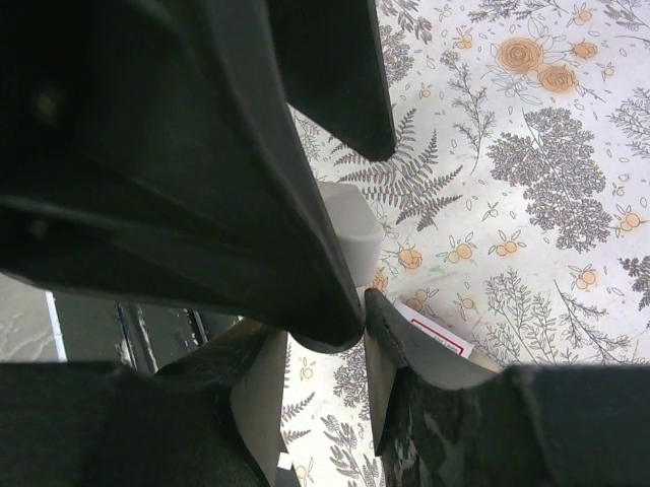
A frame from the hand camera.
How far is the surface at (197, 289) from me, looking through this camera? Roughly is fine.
9 centimetres
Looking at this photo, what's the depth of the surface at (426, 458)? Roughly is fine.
7 centimetres
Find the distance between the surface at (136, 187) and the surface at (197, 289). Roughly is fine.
3 centimetres
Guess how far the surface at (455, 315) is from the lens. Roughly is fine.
31 centimetres
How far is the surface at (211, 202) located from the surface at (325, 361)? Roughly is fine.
27 centimetres
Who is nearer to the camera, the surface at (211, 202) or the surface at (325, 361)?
The surface at (211, 202)
